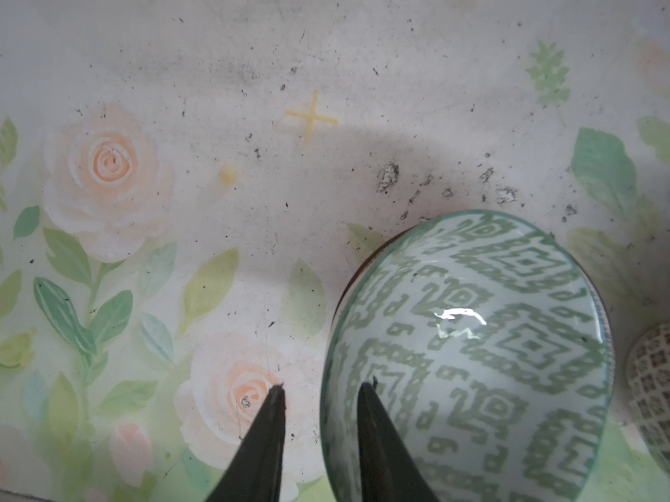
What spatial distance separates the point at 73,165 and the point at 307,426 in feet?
0.752

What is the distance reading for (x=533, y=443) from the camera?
0.412ft

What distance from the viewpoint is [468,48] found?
16.7 centimetres

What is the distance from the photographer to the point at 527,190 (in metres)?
0.172

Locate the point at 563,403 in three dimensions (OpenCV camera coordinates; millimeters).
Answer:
(94, 59, 124)

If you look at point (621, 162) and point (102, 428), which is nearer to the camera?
point (621, 162)

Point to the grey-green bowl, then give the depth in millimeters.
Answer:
(465,347), 140 millimeters

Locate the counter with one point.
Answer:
[235, 65]

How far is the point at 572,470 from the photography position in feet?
0.384

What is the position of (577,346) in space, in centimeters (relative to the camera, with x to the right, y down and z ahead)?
(9.7, 3.6, 11.9)

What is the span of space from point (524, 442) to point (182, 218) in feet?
0.702

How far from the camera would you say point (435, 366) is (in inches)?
5.48

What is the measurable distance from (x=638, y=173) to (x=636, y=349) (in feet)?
0.310

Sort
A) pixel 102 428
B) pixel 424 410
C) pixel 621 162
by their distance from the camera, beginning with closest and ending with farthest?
pixel 424 410 → pixel 621 162 → pixel 102 428

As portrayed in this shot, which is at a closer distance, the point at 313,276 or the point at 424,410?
the point at 424,410

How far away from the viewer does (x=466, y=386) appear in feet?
0.454

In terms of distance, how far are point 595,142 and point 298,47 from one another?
0.602 feet

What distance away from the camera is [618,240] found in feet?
0.563

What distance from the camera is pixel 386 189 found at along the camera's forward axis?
175 mm
